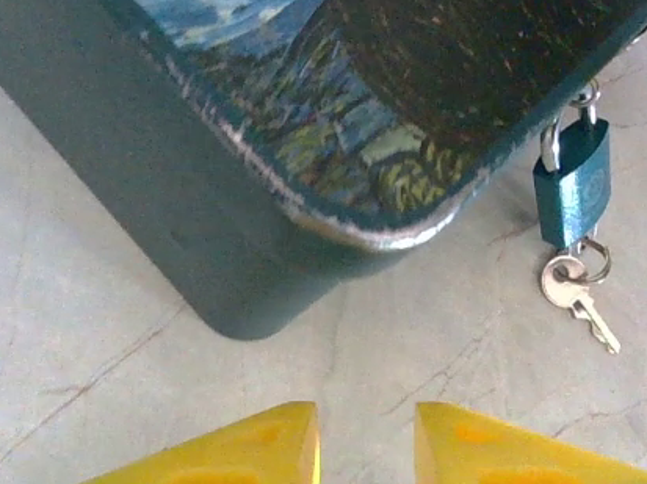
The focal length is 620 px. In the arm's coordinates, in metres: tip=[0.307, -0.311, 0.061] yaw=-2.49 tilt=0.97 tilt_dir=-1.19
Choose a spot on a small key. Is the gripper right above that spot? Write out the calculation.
Small key: pixel (571, 295)
Where the gripper would land: (291, 456)
Error right in the image ≈ 0.076 m
Error up in the image ≈ 0.042 m
Image right, in the arm's axes = (cos(yaw), sin(yaw)) = (cos(-2.49), sin(-2.49)) = (-0.795, -0.606)
Image up, in the arm's axes = (-sin(yaw), cos(yaw)) = (0.606, -0.795)
Move = error right × image right + error up × image up = 0.076 × (-0.795, -0.606) + 0.042 × (0.606, -0.795) = (-0.035, -0.079) m
New position = tip + move = (0.307, -0.311) + (-0.035, -0.079) = (0.272, -0.390) m
Length of the move = √((-0.035)² + (-0.079)²) = 0.086 m
Lined up (within 0.02 m)? 0.086 ≥ 0.02, so no
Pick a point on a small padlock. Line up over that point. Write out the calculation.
Small padlock: pixel (571, 173)
Where the gripper would land: (291, 456)
Error right in the image ≈ 0.057 m
Error up in the image ≈ 0.063 m
Image right, in the arm's axes = (cos(yaw), sin(yaw)) = (cos(-2.49), sin(-2.49)) = (-0.795, -0.606)
Image up, in the arm's axes = (-sin(yaw), cos(yaw)) = (0.606, -0.795)
Move = error right × image right + error up × image up = 0.057 × (-0.795, -0.606) + 0.063 × (0.606, -0.795) = (-0.007, -0.085) m
New position = tip + move = (0.307, -0.311) + (-0.007, -0.085) = (0.300, -0.396) m
Length of the move = √((-0.007)² + (-0.085)²) = 0.085 m
Lined up already (within 0.02 m)? 0.085 ≥ 0.02, so no
